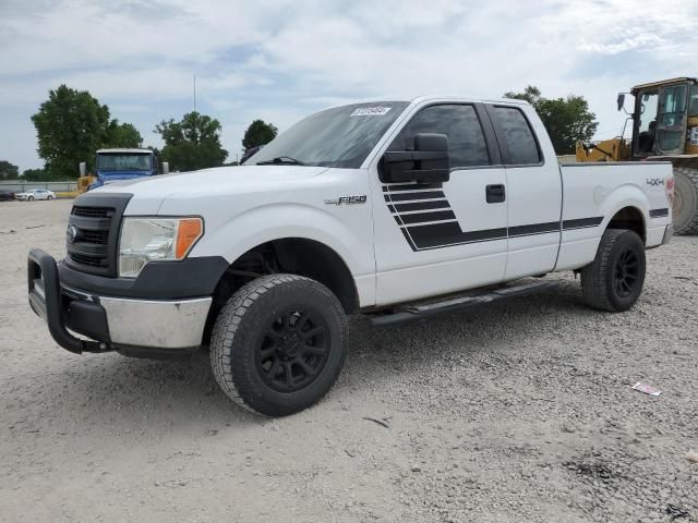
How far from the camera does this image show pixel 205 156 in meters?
67.9

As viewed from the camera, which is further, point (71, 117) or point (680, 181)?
point (71, 117)

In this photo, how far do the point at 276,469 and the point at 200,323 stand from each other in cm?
83

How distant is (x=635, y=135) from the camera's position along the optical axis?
500 inches

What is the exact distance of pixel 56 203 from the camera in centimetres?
3500

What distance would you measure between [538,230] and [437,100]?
130cm

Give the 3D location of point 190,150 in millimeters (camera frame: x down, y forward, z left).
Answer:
(-13163, 69188, 18869)

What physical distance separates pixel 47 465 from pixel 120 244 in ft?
3.73

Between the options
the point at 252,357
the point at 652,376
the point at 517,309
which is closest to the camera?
the point at 252,357

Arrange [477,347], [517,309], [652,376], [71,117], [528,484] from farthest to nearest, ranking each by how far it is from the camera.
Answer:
[71,117] > [517,309] > [477,347] > [652,376] > [528,484]

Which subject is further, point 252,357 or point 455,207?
point 455,207

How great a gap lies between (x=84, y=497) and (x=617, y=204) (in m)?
4.75

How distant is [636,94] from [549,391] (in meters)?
11.1

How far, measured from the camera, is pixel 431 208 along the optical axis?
384 centimetres

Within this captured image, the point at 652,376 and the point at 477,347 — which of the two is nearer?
the point at 652,376

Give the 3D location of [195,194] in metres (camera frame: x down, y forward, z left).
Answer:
(-0.35, 3.01, 0.79)

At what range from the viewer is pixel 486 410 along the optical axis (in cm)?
337

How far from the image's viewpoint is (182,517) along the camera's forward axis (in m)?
2.41

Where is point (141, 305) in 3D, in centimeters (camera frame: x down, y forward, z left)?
(22, 290, 104)

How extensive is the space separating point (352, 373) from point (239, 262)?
1.16 m

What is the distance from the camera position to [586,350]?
14.5ft

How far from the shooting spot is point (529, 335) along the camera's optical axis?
4844mm

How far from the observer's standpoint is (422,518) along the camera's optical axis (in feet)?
7.80
